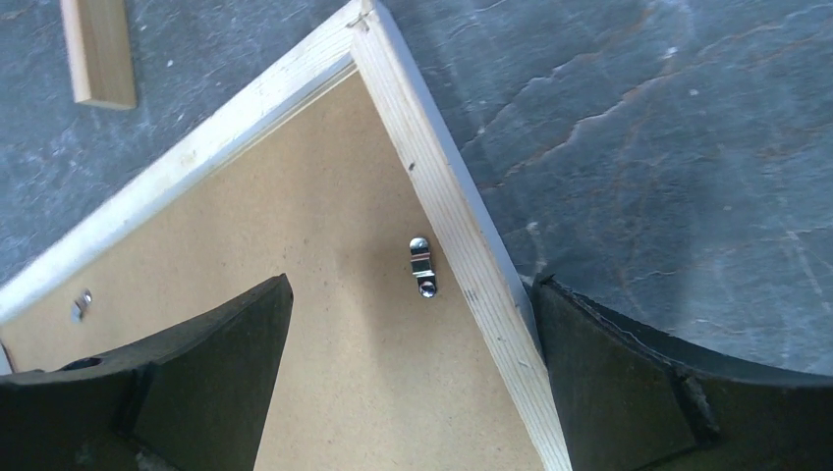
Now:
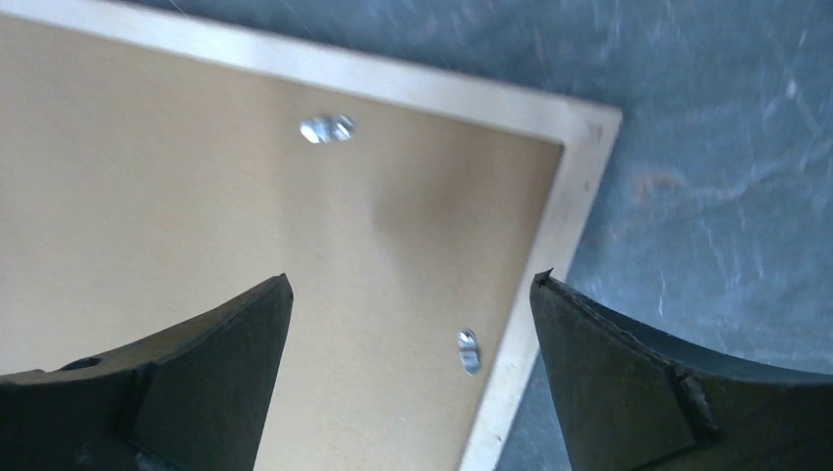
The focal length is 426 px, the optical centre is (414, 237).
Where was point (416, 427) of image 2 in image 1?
out of view
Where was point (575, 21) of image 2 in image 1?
hidden
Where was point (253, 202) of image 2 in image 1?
out of view
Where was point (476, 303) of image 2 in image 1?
out of view
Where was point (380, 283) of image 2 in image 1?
out of view
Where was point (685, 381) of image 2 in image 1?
on the gripper
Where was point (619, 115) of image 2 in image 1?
out of view
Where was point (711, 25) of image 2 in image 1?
out of view
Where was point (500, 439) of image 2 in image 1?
out of view
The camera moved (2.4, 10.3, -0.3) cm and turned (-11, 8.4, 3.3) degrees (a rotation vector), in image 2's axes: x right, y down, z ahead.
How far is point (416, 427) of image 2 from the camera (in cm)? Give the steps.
Match in image 1: out of view, so can't triangulate
Estimated depth ≈ 23.2 cm
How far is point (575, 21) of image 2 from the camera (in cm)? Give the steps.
Match in image 1: hidden, so can't triangulate
Estimated depth ≈ 15.9 cm
